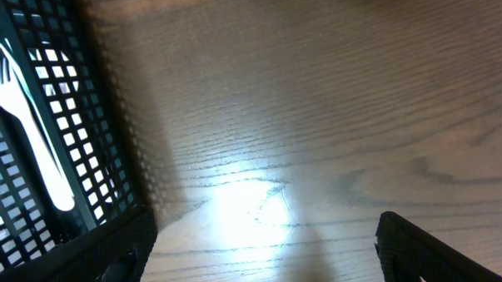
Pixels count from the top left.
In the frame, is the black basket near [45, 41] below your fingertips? no
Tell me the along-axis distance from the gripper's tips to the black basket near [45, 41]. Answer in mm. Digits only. 127
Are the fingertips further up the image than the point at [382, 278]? yes
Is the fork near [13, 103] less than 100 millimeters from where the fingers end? no
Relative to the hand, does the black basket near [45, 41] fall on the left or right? left
